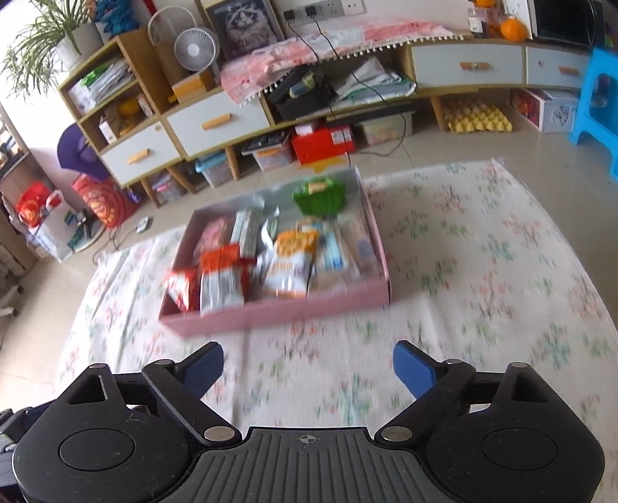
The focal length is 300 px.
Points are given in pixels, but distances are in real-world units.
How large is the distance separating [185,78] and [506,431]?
113.9 cm

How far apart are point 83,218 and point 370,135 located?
1504 millimetres

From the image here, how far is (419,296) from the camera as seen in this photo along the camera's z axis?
27.5cm

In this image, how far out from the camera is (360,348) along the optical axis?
0.843ft

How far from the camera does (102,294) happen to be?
0.429 meters

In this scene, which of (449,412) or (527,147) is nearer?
(449,412)

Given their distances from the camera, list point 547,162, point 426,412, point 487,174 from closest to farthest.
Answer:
point 426,412 < point 487,174 < point 547,162

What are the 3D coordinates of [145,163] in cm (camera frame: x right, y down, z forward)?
(-65.7, -36.7, 106.3)

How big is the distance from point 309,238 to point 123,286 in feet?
1.100

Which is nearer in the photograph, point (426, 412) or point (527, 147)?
point (426, 412)

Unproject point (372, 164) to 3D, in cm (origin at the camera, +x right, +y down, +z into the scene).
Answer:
(21.4, -29.7, 99.0)

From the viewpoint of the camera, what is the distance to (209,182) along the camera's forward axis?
118.2 centimetres

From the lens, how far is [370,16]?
803 millimetres

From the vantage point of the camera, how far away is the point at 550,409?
0.164 ft

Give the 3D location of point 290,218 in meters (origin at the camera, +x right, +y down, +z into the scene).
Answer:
(-0.023, -0.041, 0.379)

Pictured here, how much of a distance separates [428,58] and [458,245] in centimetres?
82.5

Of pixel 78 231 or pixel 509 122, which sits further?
pixel 78 231

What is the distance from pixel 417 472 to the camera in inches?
1.65

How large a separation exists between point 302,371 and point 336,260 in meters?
0.105

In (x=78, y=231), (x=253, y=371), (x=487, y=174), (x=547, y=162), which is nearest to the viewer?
(x=253, y=371)

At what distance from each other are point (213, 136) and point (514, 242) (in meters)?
1.010

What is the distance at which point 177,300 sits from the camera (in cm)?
30.9

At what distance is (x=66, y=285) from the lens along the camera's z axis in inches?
47.28
